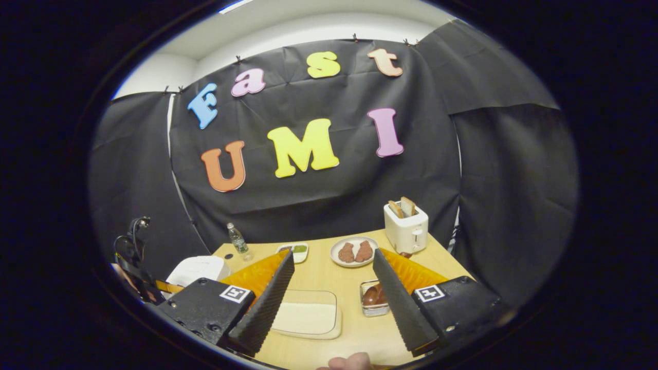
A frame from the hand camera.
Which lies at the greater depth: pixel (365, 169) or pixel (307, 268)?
pixel (365, 169)
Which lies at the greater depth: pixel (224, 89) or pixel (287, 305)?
pixel (224, 89)
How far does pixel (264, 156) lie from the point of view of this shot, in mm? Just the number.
828
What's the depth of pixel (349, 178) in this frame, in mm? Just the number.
847
